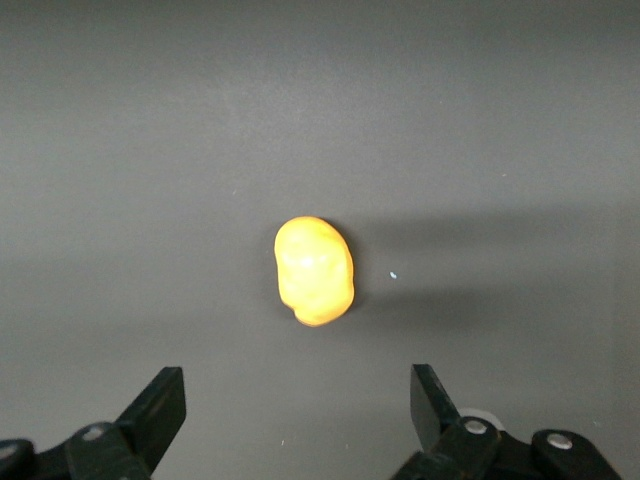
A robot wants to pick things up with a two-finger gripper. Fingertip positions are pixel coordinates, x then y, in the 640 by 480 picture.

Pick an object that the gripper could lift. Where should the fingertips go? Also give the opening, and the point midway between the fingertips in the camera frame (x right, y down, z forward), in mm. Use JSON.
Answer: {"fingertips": [[270, 268], [365, 267]], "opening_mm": 83, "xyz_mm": [-5, 20, 340]}

